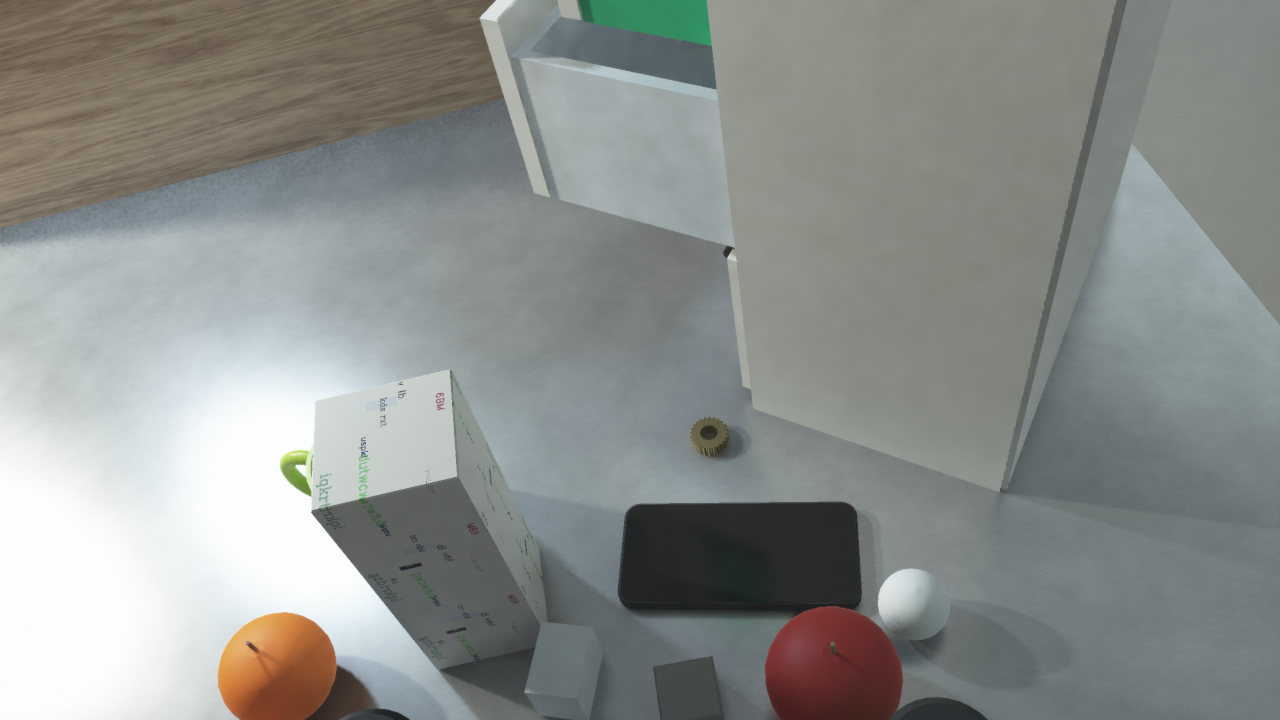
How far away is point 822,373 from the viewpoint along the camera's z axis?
2.100 ft

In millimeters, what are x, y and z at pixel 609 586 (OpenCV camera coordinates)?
(-19, 142, 646)

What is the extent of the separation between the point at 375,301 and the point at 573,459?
9.37 inches

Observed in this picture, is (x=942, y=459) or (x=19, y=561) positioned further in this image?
(x=19, y=561)

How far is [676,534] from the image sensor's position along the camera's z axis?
65.2 cm

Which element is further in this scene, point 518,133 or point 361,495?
point 518,133

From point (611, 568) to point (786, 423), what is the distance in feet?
0.508

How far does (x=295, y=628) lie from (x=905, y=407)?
0.384m

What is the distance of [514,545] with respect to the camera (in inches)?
22.90

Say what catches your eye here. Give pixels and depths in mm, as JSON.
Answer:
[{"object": "gear", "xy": [707, 428], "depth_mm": 701}, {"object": "box", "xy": [428, 517], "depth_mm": 498}]

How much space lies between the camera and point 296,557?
0.694 meters

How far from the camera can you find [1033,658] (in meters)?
0.579

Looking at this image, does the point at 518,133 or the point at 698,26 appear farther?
the point at 518,133

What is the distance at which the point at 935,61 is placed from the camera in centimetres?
42.9

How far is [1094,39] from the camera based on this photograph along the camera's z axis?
38.8 centimetres

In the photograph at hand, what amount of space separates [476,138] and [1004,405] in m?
0.555

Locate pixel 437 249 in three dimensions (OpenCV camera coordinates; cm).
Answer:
(-16.9, -9.2, 85.8)

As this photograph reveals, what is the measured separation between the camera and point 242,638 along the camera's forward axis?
0.595 m
